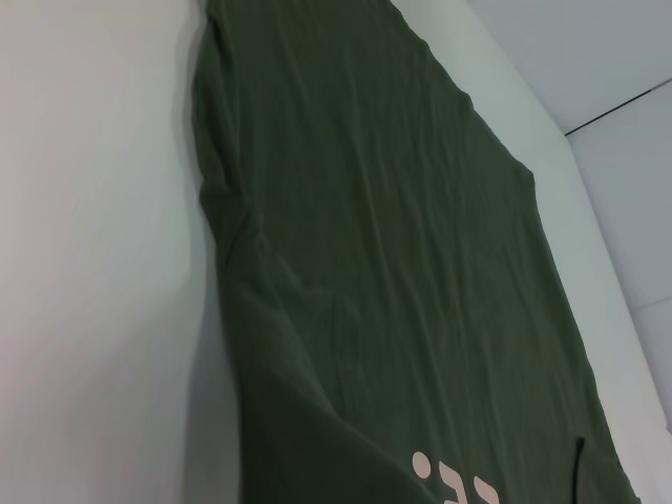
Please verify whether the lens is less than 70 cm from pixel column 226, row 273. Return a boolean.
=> True
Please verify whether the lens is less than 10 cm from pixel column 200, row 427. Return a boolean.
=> False
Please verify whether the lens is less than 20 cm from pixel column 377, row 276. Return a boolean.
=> False
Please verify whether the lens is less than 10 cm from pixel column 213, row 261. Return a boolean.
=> False
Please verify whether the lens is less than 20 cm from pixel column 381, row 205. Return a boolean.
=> False
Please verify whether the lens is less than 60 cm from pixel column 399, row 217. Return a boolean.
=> True
